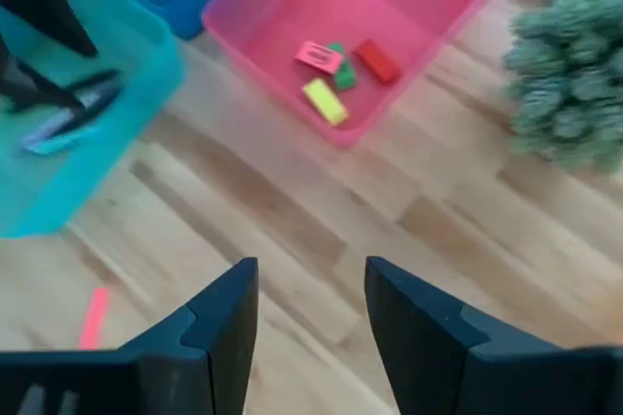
**Question:** If a robot misplaced the round spiky green plant onto the green eraser located at (346, 73)'s location, which direction in the image fixes it, left or right? Return JSON.
**Answer:** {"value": "right"}

**Question:** A crop window starts centred on the image; to bring it closer to the round spiky green plant, should it slide right or left? Return JSON.
**Answer:** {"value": "right"}

**Question:** To bring the green eraser located at (346, 73) within the gripper's grasp, should the gripper travel toward the camera image's right side? Return JSON.
**Answer:** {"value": "yes"}

